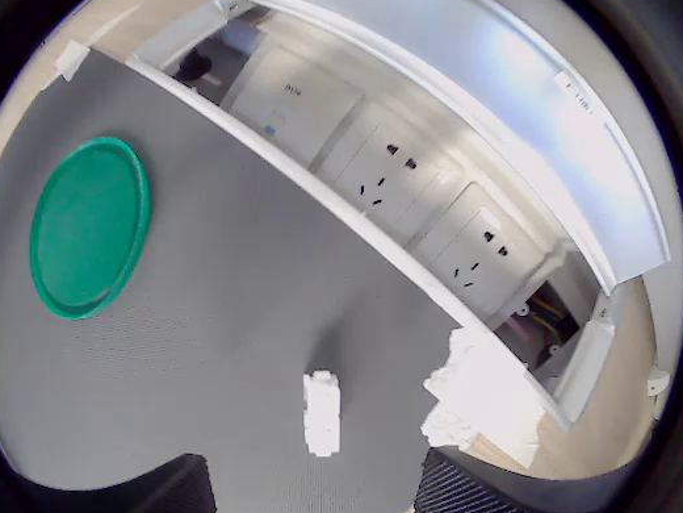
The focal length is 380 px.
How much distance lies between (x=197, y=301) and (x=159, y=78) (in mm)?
120

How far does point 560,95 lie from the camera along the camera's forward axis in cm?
11.5

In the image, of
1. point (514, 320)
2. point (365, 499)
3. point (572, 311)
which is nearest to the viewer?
point (365, 499)

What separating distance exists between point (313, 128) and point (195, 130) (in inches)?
5.04

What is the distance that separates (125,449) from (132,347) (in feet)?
0.170

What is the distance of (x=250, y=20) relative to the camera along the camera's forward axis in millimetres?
234

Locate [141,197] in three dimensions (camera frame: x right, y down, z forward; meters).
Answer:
(-0.080, -0.025, 0.128)

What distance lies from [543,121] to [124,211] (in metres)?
0.198

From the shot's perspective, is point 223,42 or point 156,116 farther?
point 223,42

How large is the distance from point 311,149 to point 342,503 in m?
0.230

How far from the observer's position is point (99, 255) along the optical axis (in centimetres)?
12.4

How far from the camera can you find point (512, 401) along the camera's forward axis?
13.8 cm

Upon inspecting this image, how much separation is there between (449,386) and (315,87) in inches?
8.45

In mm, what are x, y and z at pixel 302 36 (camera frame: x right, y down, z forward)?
(-27, -173, 231)

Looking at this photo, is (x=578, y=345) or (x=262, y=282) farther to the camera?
(x=578, y=345)

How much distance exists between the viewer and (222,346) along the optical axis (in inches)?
5.02

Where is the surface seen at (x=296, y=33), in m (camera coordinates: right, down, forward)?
(-0.033, -0.178, 0.232)

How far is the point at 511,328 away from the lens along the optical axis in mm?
295

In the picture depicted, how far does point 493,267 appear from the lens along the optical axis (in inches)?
9.87

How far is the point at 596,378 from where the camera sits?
0.147 metres

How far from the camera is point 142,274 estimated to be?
5.03 inches

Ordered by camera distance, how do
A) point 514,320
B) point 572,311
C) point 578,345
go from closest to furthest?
1. point 578,345
2. point 572,311
3. point 514,320

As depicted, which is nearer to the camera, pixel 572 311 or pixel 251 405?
pixel 251 405
